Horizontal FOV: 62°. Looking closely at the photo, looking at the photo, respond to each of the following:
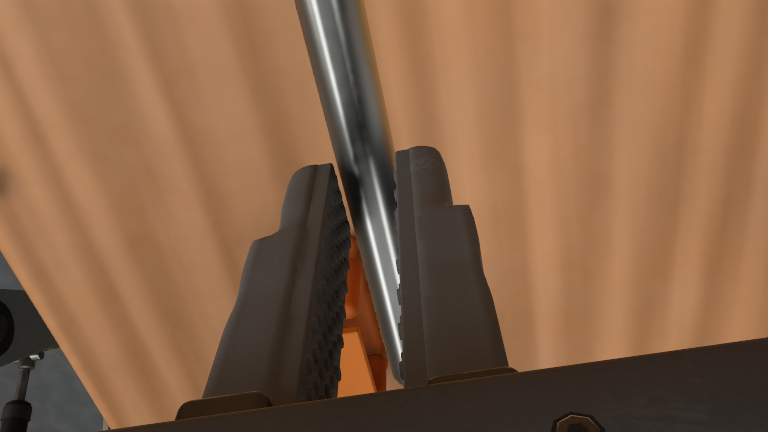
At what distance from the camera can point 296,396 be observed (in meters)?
0.09

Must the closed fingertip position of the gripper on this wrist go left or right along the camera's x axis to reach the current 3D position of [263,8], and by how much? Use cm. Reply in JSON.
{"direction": "left", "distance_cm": 5.0}

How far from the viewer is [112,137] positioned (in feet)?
1.03

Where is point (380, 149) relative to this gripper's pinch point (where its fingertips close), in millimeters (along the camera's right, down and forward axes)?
(2, -9, -9)

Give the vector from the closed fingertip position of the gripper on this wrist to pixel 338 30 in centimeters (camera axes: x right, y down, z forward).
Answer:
(-0.6, -3.2, -2.4)

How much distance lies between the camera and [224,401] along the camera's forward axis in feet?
0.27

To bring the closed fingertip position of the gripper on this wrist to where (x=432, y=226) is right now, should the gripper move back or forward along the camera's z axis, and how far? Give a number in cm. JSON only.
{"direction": "back", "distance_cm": 3.8}

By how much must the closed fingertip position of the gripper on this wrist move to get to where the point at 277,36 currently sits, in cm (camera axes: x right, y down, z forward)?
(-4.5, -7.5, 13.4)

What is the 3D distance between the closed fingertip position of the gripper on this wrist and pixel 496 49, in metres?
0.16

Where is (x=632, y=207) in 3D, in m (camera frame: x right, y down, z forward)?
(0.130, -0.004, 0.333)

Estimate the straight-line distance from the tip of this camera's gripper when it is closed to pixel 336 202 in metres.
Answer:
0.01

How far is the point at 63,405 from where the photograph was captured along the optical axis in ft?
4.74

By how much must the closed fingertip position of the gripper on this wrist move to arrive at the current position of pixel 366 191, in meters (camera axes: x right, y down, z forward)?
(-0.001, 0.000, -0.005)

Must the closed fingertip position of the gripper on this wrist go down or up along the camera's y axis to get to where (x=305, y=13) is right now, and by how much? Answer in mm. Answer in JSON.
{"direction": "up", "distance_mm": 35}

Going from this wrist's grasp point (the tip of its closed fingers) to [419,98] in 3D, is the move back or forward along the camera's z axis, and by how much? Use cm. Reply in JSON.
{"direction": "forward", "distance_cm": 14.9}

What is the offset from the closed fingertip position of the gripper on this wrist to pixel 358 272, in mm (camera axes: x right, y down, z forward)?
(-10, 35, 176)

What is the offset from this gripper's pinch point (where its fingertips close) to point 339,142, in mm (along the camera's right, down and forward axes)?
(-7, -11, -10)

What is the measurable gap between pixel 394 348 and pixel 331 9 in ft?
0.30
